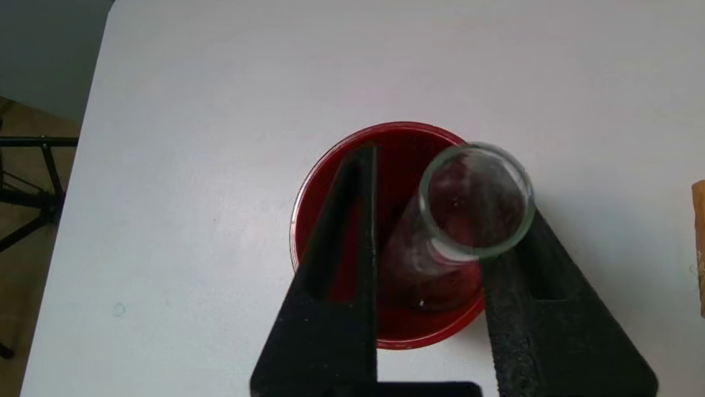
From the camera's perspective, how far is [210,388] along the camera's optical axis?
0.28 metres

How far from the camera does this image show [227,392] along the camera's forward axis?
10.88 inches

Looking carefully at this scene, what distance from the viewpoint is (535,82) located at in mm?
254

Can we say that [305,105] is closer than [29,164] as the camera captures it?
Yes

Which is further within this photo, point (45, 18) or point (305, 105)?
point (45, 18)

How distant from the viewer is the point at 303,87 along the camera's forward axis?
11.88 inches

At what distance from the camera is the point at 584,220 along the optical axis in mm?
232

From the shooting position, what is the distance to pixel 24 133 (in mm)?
1512

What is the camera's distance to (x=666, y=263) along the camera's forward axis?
8.52 inches

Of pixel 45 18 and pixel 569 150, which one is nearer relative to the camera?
pixel 569 150

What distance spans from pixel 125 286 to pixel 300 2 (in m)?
0.22

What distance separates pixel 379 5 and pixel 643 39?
15.8 centimetres

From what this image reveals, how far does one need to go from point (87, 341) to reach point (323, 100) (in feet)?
0.72

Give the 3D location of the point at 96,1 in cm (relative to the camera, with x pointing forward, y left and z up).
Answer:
(40.8, 22.3, 17.2)

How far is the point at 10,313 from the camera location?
54.21 inches

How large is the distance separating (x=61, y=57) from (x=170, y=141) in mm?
328

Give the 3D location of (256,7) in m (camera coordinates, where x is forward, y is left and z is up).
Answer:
(0.328, 0.068, 0.136)
